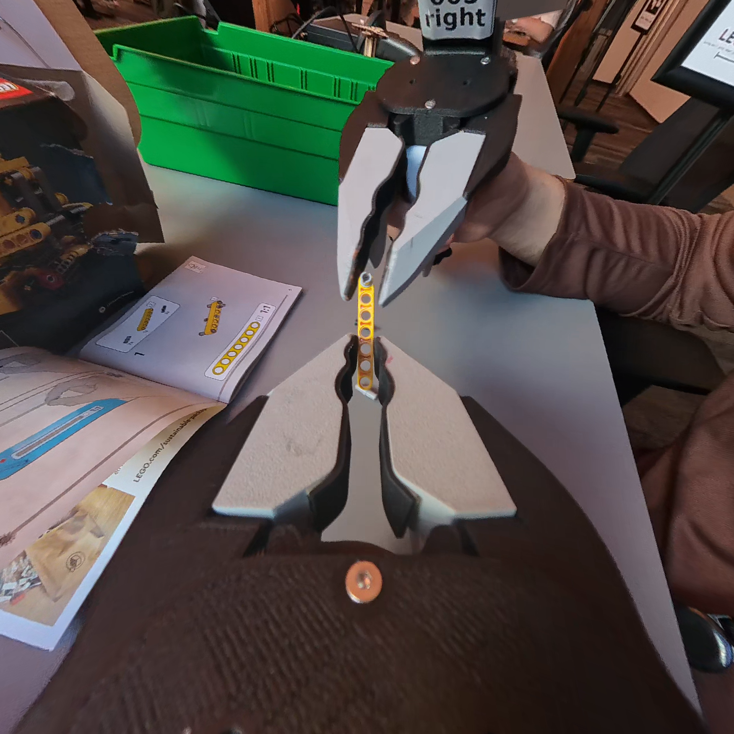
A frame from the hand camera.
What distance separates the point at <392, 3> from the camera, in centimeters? I'd estimate 438.7 centimeters.
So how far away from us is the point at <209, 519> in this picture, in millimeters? It's roughly 63 millimeters from the lens.
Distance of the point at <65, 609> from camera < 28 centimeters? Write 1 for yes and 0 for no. 1
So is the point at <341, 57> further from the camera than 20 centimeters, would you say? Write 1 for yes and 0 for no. 1
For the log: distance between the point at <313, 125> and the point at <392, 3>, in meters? I'd say 6.440 meters.
